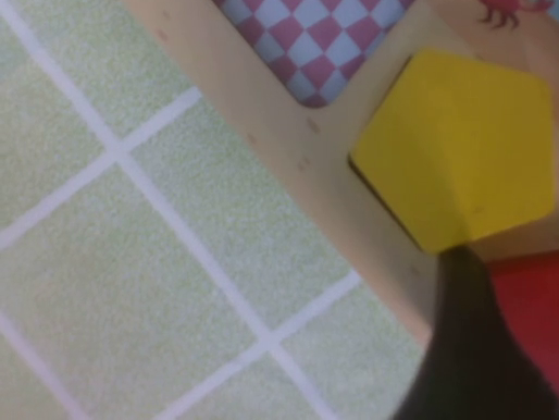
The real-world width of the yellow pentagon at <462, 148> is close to 3.7 cm.
